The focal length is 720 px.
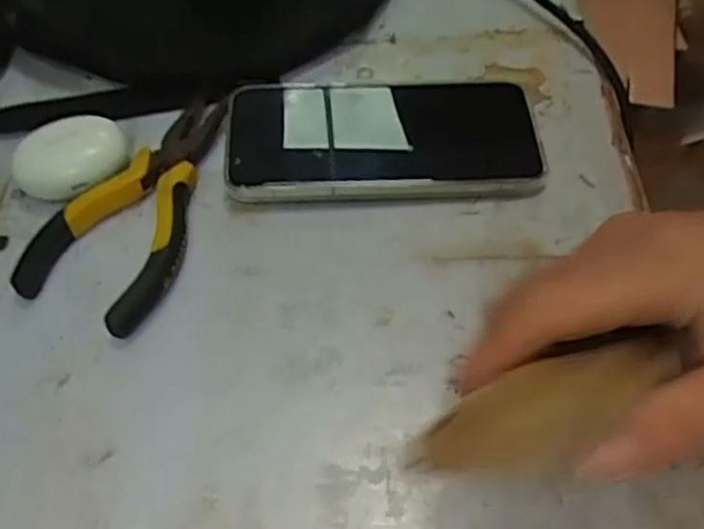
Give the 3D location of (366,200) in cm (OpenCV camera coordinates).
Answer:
(0.7, -3.3, 36.5)

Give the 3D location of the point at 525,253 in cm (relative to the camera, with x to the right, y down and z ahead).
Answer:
(8.3, -0.5, 34.9)

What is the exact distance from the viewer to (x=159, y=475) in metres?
0.287

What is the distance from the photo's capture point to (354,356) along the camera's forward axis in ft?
1.040

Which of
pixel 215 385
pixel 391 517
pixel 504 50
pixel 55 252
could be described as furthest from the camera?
pixel 504 50

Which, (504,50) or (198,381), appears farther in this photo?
(504,50)

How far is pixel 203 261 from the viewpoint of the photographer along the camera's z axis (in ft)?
1.127

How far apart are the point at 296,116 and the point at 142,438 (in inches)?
8.22

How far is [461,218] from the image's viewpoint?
1.188 ft

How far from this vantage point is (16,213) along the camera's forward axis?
1.213 feet

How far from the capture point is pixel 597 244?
0.236 m

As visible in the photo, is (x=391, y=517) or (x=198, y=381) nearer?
(x=391, y=517)

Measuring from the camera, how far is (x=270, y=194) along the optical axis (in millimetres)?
363

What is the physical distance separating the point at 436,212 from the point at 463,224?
1.5cm

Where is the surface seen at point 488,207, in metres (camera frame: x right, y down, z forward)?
(0.068, -0.028, 0.364)

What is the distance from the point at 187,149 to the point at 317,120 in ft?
0.263

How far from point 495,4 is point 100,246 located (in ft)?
0.976

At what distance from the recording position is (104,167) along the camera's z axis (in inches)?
14.40

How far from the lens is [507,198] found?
0.366 meters

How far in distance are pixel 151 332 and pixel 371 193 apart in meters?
0.128

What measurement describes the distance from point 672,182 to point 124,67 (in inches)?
40.17

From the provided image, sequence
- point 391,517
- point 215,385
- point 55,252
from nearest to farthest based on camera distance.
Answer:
point 391,517, point 215,385, point 55,252
